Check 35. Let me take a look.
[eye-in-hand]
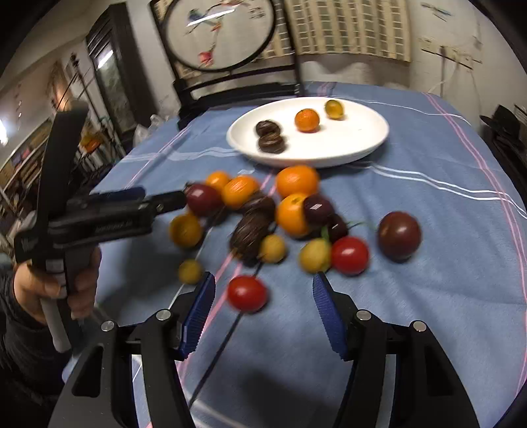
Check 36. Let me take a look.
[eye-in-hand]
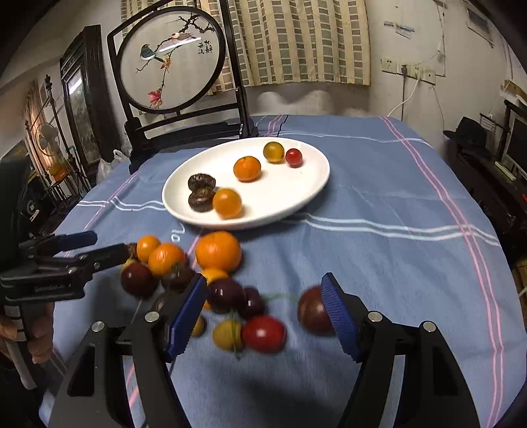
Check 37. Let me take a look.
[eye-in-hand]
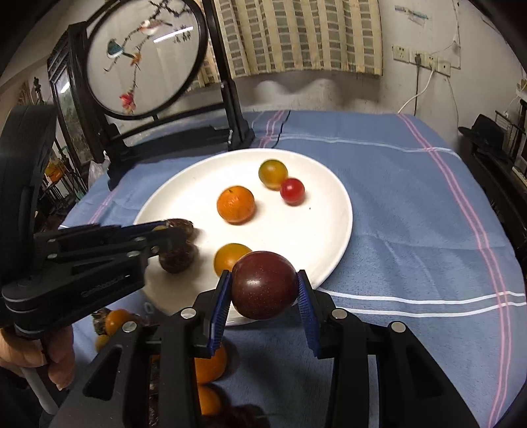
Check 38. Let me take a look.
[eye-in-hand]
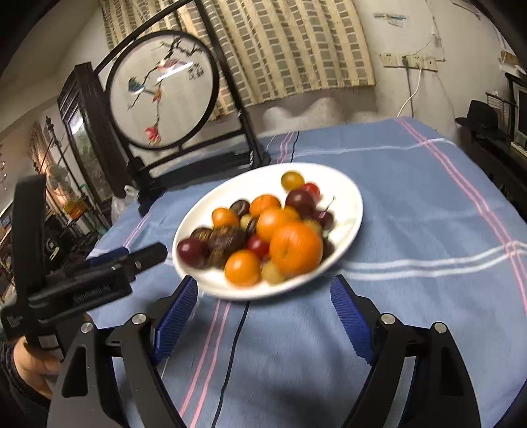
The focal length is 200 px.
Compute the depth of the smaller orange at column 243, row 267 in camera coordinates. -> 18.9 centimetres or so.
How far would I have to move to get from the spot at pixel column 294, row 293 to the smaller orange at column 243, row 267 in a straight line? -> Approximately 5.6 centimetres.
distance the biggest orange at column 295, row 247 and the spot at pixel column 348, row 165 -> Approximately 26.9 centimetres.
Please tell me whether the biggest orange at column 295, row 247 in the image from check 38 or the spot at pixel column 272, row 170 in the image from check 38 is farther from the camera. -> the spot at pixel column 272, row 170 in the image from check 38
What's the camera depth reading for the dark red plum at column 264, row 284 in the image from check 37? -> About 9.6 centimetres.
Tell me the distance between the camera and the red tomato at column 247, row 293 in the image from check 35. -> I'd estimate 13.8 centimetres.
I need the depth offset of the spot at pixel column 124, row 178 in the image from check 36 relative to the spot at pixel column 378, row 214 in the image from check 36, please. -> That's about 22.8 centimetres.
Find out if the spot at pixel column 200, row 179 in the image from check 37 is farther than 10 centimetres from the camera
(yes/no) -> Yes.
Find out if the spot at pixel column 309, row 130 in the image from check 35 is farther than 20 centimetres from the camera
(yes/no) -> Yes.
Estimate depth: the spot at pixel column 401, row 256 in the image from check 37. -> About 17.2 centimetres.
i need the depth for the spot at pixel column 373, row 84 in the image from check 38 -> 61.5 centimetres from the camera.
